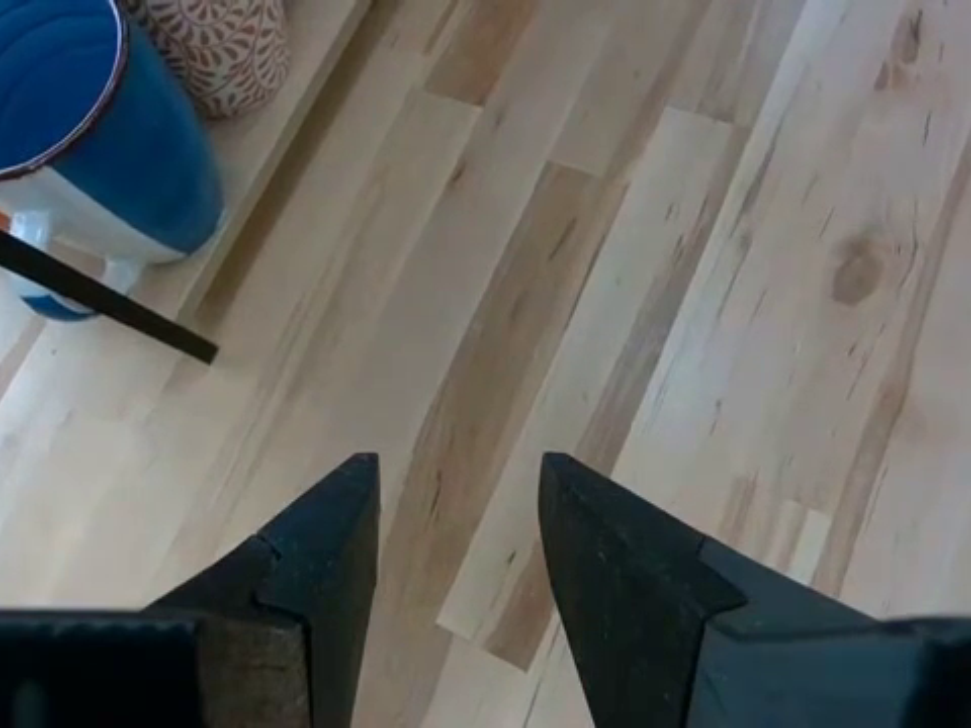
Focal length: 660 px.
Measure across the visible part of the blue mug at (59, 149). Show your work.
True size ~ 7.9 cm
Opposite edges: (6, 215), (148, 41)
Size in pixels = sqrt((148 - 6)**2 + (215 - 41)**2) = 225 px
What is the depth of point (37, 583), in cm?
33.0
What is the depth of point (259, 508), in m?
0.318
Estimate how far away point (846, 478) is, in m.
0.273
